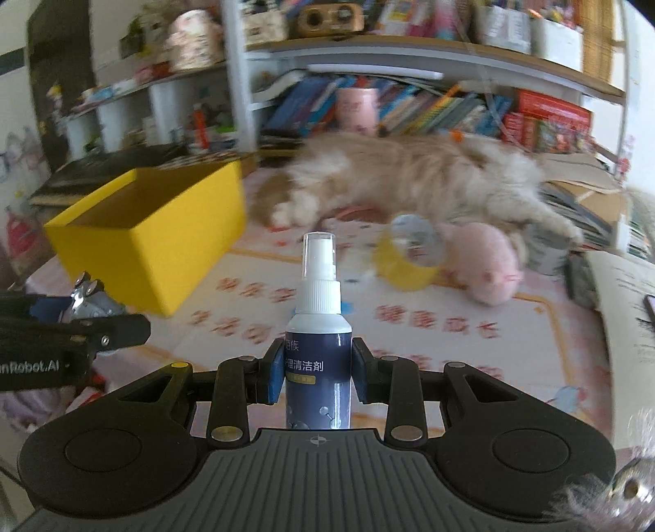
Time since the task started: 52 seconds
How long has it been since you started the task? It has been 52 seconds since I started the task.
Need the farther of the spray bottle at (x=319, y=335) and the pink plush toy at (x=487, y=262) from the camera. the pink plush toy
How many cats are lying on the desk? There is one cat lying on the desk.
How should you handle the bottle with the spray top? Hold its body gently, keeping it upright.
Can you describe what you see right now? My gripper is around a small spray bottle at a cluttered desk, with a yellow box, a roll of tape, a pink toy, a fluffy cat and shelves of books beyond it.
